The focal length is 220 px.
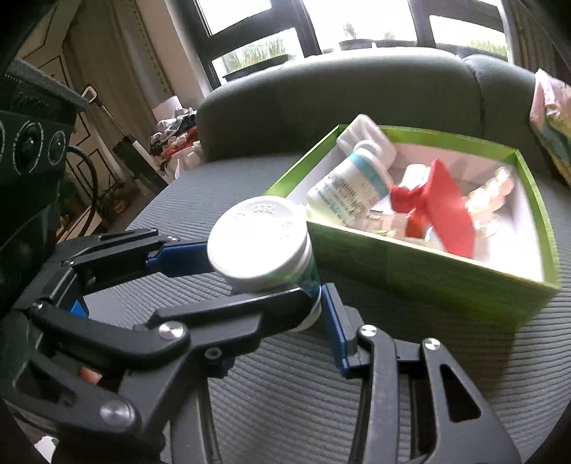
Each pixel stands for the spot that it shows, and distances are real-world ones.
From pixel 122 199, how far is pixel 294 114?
7.732 feet

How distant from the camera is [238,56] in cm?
99.3

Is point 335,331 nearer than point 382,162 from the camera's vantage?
Yes

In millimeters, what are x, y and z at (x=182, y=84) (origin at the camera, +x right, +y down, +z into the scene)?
(-675, -969, 1058)

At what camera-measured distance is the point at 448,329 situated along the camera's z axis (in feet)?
0.42

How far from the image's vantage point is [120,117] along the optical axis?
1240 mm

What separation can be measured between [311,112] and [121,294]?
20.52 inches

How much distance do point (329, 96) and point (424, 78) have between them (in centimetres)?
21.3

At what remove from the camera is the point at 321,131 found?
45.0 centimetres

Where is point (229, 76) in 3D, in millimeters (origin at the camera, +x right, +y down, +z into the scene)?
(-373, -1012, 1118)

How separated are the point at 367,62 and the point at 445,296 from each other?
45.6 centimetres

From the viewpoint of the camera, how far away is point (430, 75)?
0.28 metres

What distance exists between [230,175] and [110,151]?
234.4 centimetres

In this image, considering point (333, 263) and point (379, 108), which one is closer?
point (333, 263)

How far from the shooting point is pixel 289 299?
7.0 cm

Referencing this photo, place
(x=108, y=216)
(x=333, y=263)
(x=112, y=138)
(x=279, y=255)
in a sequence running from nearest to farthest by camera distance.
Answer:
(x=279, y=255) < (x=333, y=263) < (x=112, y=138) < (x=108, y=216)

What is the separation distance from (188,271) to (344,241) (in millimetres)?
110

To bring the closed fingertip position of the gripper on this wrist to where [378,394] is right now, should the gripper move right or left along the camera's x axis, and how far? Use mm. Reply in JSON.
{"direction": "right", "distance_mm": 25}

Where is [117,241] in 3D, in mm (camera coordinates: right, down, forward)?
(-103, 5, 103)

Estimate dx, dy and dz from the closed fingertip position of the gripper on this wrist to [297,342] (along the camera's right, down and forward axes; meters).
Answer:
(0.008, 0.056, 0.040)

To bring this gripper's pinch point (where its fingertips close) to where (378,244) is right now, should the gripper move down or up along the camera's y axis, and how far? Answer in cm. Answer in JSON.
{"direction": "up", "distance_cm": 2.9}

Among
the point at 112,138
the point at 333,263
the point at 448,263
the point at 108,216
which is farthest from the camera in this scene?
the point at 108,216

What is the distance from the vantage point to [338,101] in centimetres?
39.7

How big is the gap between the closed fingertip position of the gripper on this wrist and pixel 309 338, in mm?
68

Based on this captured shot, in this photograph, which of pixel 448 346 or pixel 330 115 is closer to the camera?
pixel 448 346

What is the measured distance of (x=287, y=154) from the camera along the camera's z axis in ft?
1.50

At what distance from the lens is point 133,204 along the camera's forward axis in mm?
1975
